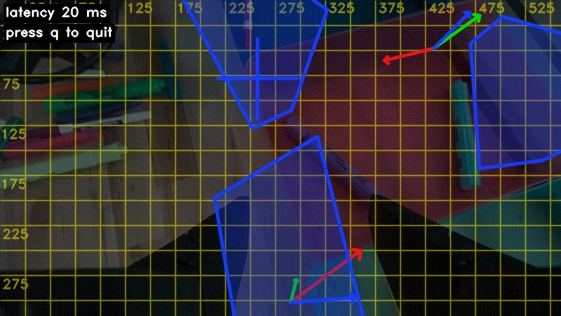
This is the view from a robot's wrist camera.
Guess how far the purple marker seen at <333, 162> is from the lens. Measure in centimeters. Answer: about 27.7 centimeters
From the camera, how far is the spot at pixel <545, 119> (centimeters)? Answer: about 26.4 centimeters
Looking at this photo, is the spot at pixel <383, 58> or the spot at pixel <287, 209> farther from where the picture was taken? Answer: the spot at pixel <383, 58>
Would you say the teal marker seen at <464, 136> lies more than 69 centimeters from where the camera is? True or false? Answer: false
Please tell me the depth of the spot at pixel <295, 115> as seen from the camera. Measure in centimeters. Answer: about 31.0 centimeters
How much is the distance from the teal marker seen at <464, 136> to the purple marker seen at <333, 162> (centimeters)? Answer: about 13.9 centimeters
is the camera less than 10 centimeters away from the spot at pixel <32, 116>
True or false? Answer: false
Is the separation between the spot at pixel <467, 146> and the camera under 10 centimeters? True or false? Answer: false
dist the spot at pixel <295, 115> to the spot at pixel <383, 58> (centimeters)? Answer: about 12.1 centimeters
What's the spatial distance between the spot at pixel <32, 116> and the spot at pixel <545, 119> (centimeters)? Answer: about 52.0 centimeters
